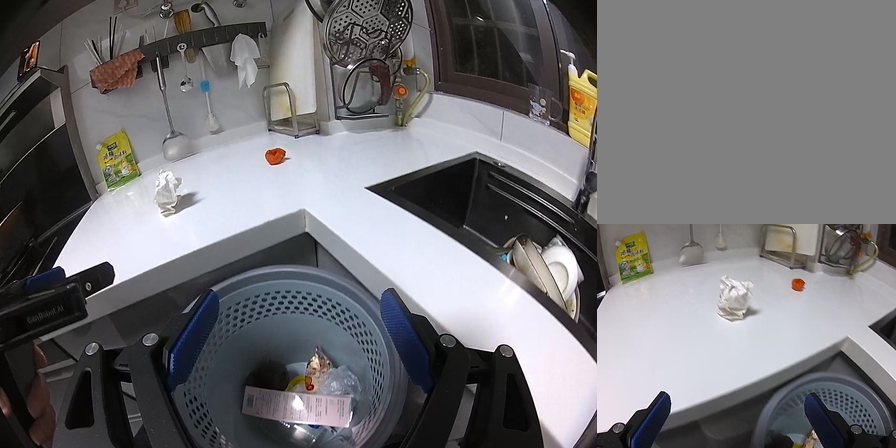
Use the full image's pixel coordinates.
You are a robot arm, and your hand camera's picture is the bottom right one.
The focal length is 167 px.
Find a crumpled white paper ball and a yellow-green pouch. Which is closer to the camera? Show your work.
Crumpled white paper ball: at (734, 298), depth ~ 25.4 cm
Yellow-green pouch: at (633, 258), depth ~ 46.1 cm
Comparison: 25.4 < 46.1
Closer to the camera: crumpled white paper ball
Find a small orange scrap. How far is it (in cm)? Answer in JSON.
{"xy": [798, 284], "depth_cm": 38.8}
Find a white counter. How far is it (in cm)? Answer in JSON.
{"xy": [672, 349], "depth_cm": 22.7}
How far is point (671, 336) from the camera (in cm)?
25.2
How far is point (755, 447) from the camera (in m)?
0.19
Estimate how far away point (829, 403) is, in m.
0.32
